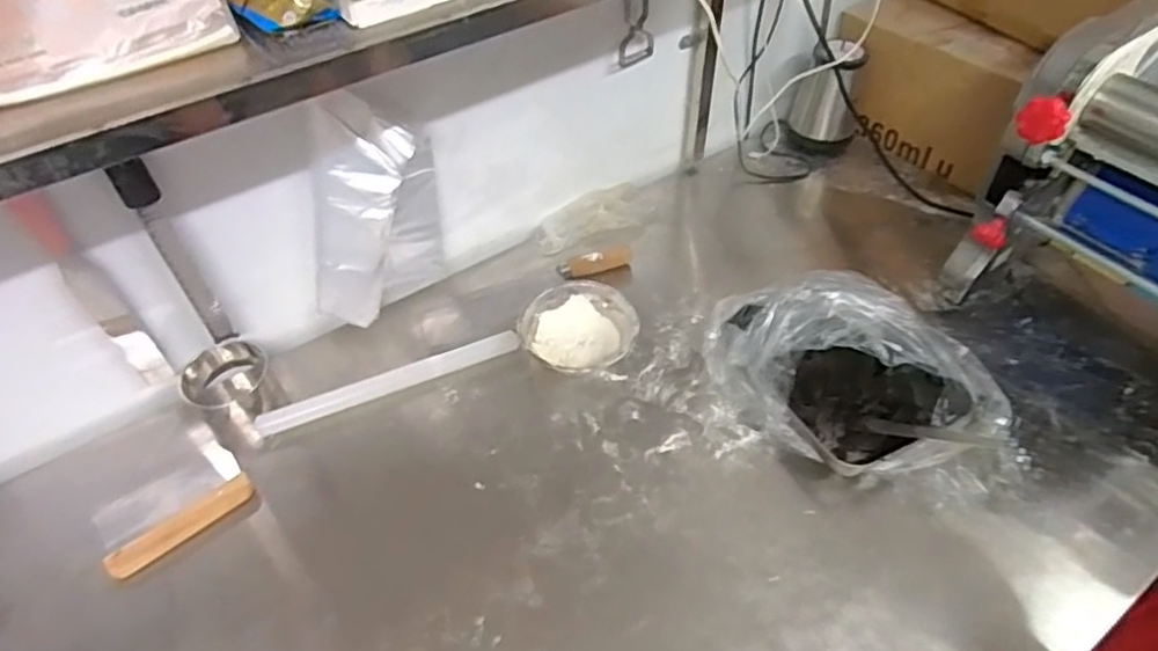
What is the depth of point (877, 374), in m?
0.717
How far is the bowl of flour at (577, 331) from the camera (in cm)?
88.1
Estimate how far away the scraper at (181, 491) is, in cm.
76.2
